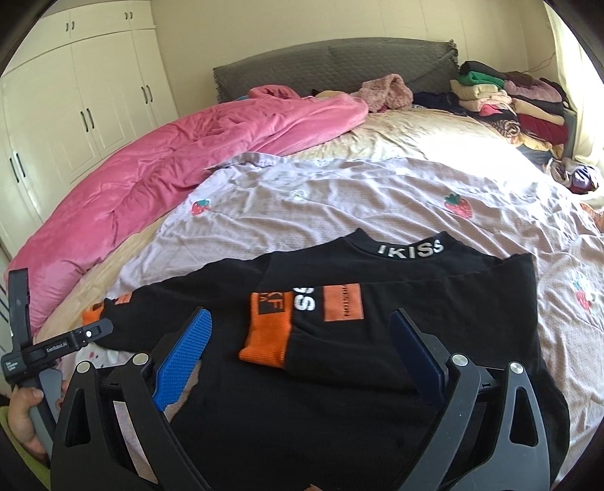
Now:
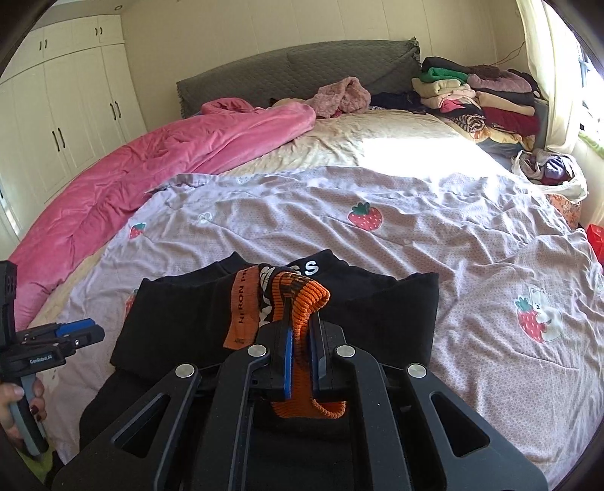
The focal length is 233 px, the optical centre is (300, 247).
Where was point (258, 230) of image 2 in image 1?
[366, 210]
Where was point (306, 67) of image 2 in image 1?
[348, 61]
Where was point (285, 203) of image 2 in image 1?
[385, 187]
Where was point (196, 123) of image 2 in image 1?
[250, 105]
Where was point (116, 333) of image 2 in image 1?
hidden
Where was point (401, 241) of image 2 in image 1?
[491, 229]
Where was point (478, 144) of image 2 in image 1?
[517, 149]
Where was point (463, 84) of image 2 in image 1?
[500, 90]
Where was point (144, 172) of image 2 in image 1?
[200, 149]
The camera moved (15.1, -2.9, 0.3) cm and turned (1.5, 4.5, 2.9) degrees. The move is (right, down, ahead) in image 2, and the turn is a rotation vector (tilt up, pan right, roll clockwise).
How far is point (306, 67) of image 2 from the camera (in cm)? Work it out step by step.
Same point in image 1: (348, 61)
Lens distortion: too large to triangulate
Estimated depth ≈ 144.5 cm
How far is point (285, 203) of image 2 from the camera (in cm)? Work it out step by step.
Same point in image 1: (385, 187)
Lens distortion: too large to triangulate
Estimated depth ≈ 42.3 cm
